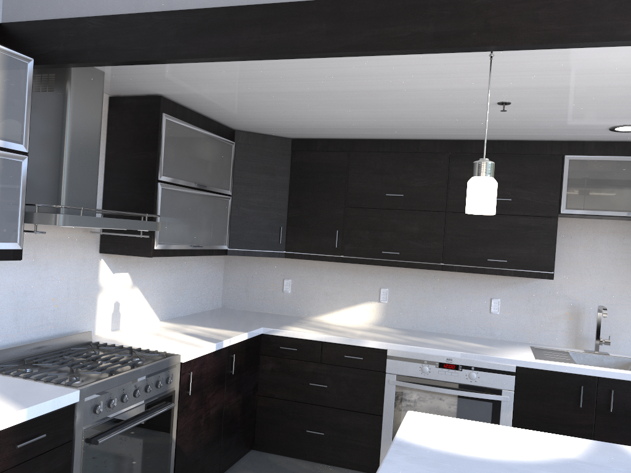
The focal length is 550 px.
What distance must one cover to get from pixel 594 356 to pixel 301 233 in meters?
2.18

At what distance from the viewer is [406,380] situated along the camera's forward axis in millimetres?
3501

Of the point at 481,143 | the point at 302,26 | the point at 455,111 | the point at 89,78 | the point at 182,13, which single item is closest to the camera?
the point at 302,26

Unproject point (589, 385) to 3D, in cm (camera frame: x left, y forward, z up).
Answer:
(-160, 320, -82)

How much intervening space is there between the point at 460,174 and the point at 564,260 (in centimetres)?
98

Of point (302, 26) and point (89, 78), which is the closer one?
point (302, 26)

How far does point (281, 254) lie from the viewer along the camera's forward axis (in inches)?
163

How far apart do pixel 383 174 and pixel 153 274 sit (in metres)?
1.75

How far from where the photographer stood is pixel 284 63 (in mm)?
2355

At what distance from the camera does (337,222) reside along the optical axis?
158 inches

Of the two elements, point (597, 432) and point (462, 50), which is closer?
point (462, 50)

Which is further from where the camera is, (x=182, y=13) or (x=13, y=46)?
(x=13, y=46)

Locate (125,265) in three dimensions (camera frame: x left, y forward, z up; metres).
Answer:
(1.19, 3.41, -0.13)

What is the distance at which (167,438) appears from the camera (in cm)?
277

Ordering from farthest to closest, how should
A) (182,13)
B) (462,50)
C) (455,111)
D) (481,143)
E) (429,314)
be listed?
(429,314)
(481,143)
(455,111)
(182,13)
(462,50)

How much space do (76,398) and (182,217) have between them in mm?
1443

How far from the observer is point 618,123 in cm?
302

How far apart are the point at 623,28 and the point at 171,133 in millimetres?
2323

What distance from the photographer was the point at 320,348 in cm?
371

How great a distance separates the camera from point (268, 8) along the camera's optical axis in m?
2.02

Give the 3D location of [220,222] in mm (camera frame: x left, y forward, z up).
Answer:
(663, 3802, 160)

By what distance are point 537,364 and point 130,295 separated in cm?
255

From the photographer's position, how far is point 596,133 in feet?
10.9
